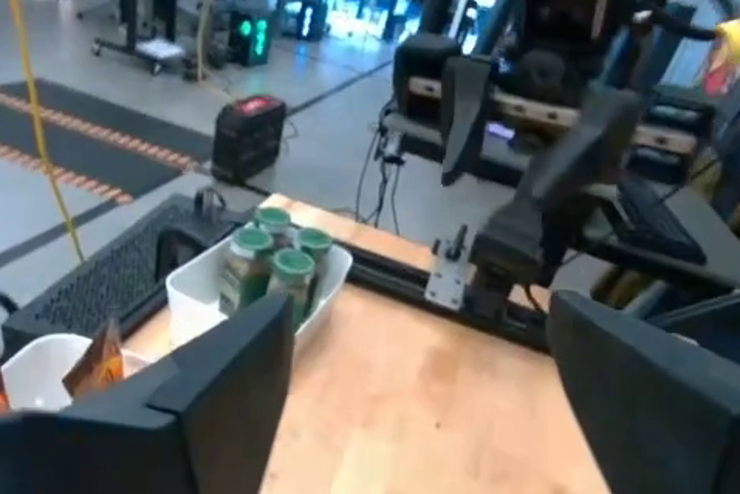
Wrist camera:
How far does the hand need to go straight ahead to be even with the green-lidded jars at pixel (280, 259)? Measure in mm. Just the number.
391
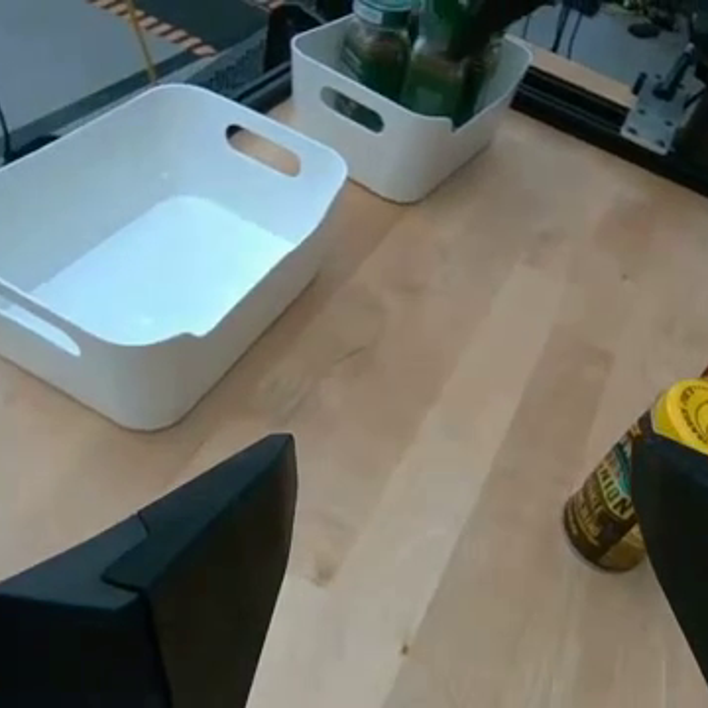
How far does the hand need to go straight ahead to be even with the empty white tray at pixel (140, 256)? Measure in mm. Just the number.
309
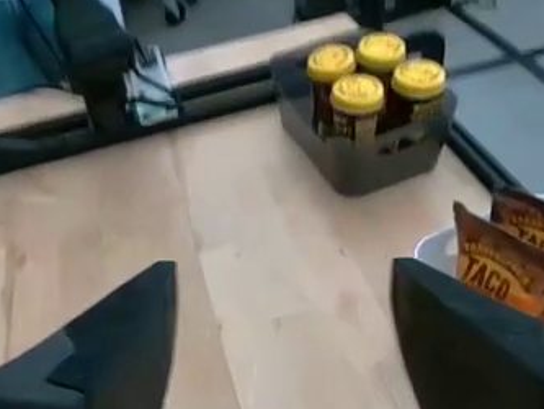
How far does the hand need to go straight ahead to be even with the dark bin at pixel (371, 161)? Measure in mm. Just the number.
403
